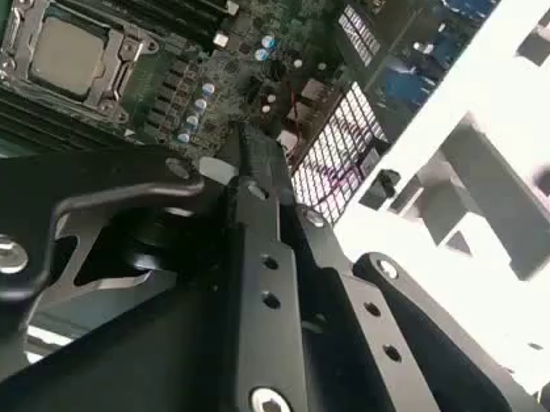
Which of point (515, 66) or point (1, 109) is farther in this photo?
point (515, 66)

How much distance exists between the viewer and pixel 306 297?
110 millimetres

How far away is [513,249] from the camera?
0.993 feet

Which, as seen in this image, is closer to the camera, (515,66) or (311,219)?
(311,219)

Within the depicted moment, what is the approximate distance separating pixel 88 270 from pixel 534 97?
0.36 metres

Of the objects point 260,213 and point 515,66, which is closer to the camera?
point 260,213

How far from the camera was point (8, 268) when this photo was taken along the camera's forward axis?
2.71 inches

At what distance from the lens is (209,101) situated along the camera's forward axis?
352 mm

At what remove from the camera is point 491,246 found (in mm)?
455

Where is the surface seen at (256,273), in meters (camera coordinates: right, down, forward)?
(-0.003, 0.012, 0.091)

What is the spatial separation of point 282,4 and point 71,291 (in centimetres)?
26.7

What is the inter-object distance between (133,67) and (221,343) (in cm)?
29.0

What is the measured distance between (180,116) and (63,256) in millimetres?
273

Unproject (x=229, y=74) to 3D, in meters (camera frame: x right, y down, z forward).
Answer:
(-0.031, -0.088, 0.343)

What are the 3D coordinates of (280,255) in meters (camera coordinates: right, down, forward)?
(0.001, 0.009, 0.101)

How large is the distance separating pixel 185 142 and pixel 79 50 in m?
0.09

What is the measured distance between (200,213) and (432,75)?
0.475 feet

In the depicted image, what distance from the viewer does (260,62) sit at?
0.34 metres

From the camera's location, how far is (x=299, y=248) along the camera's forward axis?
0.395 ft

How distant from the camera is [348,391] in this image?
0.09m

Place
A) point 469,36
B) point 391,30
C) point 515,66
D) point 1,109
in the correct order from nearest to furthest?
point 469,36, point 391,30, point 1,109, point 515,66

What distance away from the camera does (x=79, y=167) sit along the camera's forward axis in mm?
97

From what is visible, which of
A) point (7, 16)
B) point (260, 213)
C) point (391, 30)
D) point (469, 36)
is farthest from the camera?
point (7, 16)
